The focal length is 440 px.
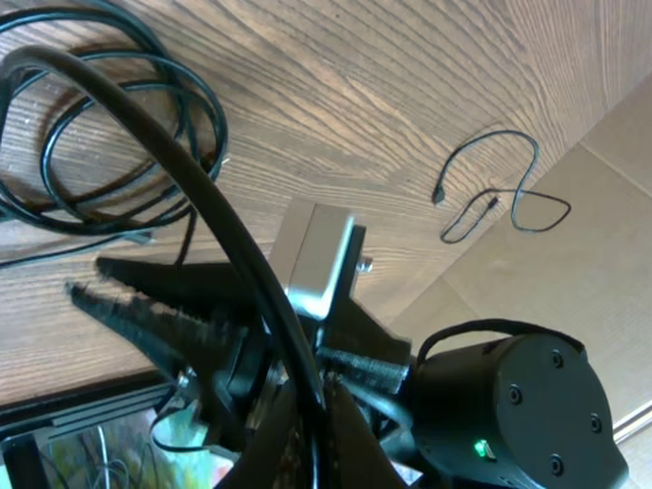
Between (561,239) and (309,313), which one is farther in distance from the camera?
(561,239)

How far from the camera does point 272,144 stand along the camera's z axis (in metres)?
0.324

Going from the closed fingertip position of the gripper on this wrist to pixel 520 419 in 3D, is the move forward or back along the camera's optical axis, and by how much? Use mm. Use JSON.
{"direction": "forward", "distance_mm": 65}

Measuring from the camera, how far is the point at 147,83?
22.7 cm

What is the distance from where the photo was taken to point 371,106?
36.3 centimetres

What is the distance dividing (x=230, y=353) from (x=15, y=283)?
0.181 metres

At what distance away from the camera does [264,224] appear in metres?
0.398

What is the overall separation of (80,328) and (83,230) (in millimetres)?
118

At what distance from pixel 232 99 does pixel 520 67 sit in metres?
0.345

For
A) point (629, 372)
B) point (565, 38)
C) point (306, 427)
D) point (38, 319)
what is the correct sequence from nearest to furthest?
point (306, 427)
point (38, 319)
point (565, 38)
point (629, 372)

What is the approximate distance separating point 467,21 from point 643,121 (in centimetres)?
63.8

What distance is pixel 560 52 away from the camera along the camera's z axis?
1.646 feet

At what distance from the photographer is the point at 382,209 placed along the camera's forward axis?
53.1cm

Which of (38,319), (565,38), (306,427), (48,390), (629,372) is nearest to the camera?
(306,427)

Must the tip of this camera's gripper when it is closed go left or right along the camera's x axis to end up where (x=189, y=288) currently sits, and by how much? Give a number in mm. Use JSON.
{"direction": "left", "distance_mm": 59}

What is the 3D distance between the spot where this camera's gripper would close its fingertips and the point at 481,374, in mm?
98

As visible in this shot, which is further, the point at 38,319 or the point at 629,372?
the point at 629,372

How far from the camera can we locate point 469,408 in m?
0.168

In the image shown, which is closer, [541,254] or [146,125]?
[146,125]

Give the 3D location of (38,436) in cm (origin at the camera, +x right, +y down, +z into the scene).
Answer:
(-25.7, 17.2, 38.7)

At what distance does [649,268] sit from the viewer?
30.47 inches

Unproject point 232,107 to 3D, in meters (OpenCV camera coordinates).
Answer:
(-0.058, -0.086, 0.276)

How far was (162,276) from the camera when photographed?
200 millimetres

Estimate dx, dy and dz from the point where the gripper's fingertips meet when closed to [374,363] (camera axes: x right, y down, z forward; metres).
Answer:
(0.018, 0.006, 0.053)

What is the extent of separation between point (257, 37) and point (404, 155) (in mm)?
243

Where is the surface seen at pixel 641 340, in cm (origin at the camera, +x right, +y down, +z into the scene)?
(55.4, 16.8, 77.2)

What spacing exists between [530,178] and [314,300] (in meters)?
0.805
